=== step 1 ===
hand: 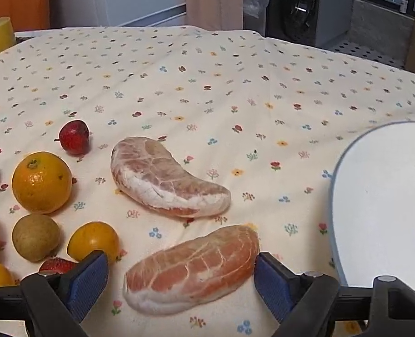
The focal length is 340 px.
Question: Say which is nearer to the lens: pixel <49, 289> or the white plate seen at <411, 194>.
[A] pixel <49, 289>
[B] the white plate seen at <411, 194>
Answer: A

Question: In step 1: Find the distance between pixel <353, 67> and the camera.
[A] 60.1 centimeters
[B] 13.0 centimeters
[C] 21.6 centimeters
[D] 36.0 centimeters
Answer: D

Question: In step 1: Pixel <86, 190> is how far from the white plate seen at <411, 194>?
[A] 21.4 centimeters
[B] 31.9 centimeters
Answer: A

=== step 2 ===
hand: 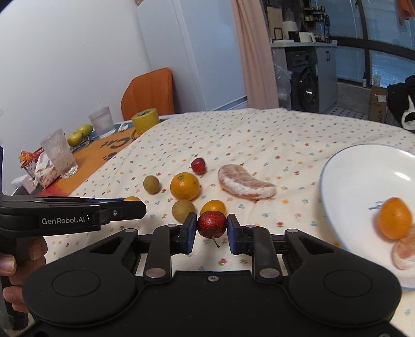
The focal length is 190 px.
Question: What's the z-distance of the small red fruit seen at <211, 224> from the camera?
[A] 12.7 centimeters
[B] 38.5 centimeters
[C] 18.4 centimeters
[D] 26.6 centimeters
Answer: A

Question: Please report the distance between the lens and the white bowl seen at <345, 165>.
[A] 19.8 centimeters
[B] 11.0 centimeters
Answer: A

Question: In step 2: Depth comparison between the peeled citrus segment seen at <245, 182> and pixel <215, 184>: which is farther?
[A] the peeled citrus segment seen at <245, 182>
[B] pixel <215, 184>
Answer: B

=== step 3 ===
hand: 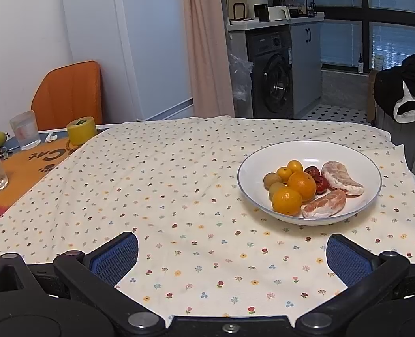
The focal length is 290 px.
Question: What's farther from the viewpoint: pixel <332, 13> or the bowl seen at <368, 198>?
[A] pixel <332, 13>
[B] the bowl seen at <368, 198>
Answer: A

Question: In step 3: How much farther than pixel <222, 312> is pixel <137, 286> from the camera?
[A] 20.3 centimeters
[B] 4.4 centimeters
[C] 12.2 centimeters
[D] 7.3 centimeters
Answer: B

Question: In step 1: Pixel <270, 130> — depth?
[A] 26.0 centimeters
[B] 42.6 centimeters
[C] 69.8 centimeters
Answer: A

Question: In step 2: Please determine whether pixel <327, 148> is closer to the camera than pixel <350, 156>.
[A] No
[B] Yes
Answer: A

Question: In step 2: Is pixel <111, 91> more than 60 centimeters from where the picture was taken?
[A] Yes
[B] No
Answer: A

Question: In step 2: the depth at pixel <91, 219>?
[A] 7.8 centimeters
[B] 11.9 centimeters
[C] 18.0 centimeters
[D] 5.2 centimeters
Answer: B

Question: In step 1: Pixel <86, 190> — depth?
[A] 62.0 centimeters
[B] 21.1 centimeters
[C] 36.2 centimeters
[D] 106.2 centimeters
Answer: B

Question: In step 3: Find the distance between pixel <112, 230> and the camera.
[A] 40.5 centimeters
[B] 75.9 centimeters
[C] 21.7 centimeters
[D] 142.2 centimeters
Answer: A

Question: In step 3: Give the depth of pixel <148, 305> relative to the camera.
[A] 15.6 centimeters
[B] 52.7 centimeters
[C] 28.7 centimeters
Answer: C

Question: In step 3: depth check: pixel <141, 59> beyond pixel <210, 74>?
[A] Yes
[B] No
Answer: B

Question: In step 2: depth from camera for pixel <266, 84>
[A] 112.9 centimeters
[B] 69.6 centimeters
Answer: A

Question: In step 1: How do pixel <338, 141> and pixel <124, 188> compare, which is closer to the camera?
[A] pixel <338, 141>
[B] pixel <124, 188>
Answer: B

